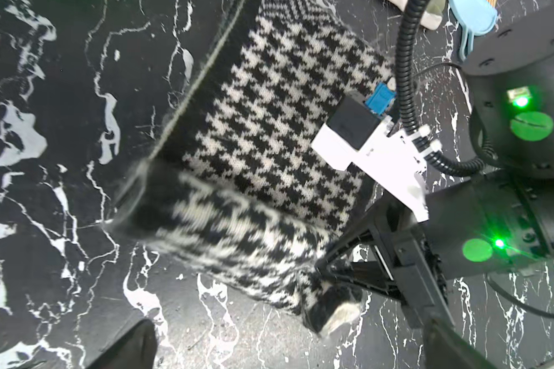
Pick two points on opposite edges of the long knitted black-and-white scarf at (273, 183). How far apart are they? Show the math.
Actual span ≈ 26.1 cm
Endpoints: (224, 282), (350, 32)
Span in the image = √((350 − 224)² + (282 − 32)²) = 280 px
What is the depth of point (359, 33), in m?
0.34
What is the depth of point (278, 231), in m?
0.22
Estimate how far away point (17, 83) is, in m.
0.20
